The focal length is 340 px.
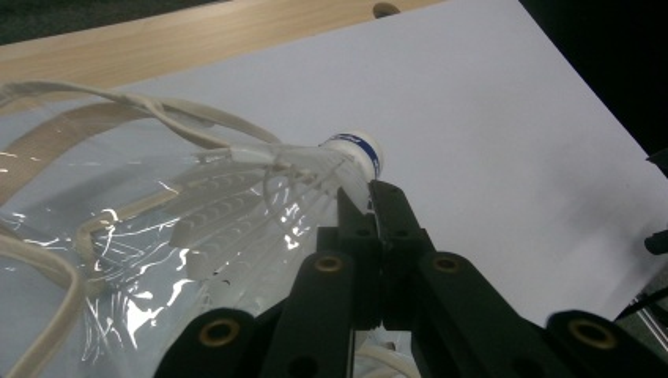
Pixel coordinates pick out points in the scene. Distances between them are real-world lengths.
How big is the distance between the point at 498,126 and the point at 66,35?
0.546 metres

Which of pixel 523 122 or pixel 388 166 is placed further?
pixel 523 122

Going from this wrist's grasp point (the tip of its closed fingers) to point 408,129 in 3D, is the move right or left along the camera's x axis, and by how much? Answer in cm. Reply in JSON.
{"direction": "right", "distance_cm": 8.5}

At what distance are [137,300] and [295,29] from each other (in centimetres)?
37.2

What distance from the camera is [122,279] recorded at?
280mm

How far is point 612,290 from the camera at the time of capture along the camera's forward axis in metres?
0.428

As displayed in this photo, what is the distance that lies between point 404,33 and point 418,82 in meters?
0.085

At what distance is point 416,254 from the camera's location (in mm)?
80

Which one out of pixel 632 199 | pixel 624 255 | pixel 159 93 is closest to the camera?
pixel 159 93

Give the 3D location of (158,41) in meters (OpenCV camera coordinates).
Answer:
(-0.209, -0.175, 0.402)

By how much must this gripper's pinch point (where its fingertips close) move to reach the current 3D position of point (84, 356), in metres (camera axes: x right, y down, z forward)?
(-0.212, 0.128, 0.161)

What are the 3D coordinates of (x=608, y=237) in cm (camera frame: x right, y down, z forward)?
(37.1, 6.5, 45.7)

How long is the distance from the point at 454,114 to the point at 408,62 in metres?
0.097

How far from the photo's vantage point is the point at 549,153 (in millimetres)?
483

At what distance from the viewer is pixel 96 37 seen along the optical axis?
1.270 feet

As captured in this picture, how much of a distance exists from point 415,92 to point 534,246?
249mm

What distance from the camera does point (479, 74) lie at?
503mm

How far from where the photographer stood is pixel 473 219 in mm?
413

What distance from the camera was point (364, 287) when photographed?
8.2cm

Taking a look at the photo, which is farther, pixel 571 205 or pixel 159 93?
pixel 571 205

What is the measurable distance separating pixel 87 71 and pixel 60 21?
1.038 metres

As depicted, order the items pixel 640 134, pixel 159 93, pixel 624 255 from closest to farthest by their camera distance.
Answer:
pixel 159 93, pixel 624 255, pixel 640 134

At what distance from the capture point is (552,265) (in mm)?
419

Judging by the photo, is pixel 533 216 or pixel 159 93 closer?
pixel 159 93

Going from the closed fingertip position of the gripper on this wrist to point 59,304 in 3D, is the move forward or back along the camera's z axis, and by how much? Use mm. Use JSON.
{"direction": "forward", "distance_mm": 172}

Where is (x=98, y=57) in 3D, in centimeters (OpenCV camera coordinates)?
(-26.1, -14.6, 37.5)

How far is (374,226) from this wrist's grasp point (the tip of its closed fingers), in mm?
22
